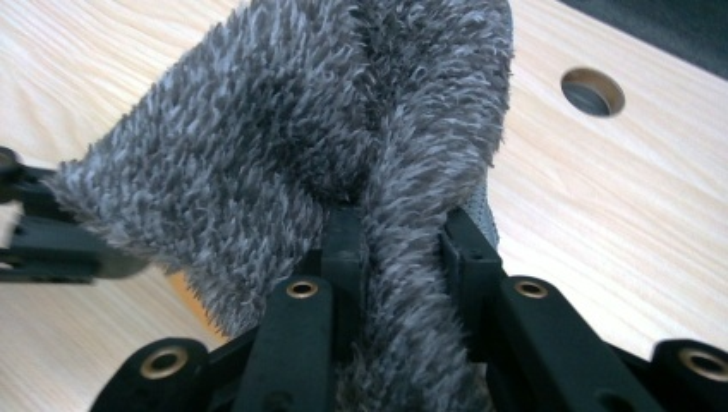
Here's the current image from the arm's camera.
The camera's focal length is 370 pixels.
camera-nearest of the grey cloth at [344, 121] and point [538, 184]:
grey cloth at [344, 121]
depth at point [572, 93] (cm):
28.5
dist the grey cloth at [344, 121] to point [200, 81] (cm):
3.5
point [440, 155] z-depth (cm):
8.9
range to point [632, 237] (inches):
9.2
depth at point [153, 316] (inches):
7.6
